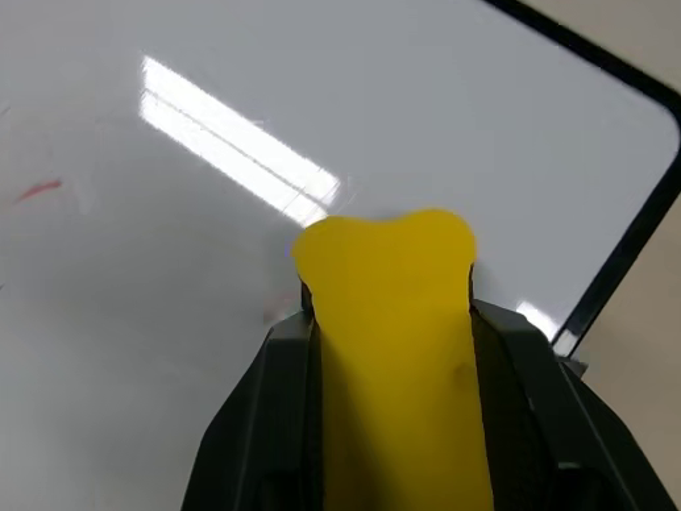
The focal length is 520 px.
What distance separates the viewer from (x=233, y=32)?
0.13m

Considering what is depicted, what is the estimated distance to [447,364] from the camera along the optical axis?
0.09m

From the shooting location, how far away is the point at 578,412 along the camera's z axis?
6.6 cm

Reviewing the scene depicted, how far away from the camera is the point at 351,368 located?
0.09 m

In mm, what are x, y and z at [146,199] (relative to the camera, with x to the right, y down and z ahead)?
(-47, -14, 127)

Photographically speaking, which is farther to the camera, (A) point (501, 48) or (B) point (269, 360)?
(A) point (501, 48)

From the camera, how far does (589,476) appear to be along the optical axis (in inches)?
2.38

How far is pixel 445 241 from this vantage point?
99 mm

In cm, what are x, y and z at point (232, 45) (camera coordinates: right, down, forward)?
(-2.7, -5.2, 13.0)

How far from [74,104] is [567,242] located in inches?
4.84

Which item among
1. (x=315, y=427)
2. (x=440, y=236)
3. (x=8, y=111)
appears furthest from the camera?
(x=8, y=111)

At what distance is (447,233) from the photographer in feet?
0.33

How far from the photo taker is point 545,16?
0.12 meters

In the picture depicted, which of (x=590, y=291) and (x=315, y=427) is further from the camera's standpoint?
(x=590, y=291)

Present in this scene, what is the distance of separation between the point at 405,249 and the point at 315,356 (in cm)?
2.8

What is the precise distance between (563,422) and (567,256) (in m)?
0.06

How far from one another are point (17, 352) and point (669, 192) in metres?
0.15

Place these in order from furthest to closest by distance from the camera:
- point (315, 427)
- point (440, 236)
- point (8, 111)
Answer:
point (8, 111) > point (440, 236) > point (315, 427)

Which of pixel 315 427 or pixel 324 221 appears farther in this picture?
pixel 324 221

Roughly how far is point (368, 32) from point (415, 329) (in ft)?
0.25

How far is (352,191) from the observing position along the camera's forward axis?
124 mm

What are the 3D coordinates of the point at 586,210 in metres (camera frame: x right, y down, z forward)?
(0.054, -0.010, 0.114)

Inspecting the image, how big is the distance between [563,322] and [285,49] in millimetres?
91
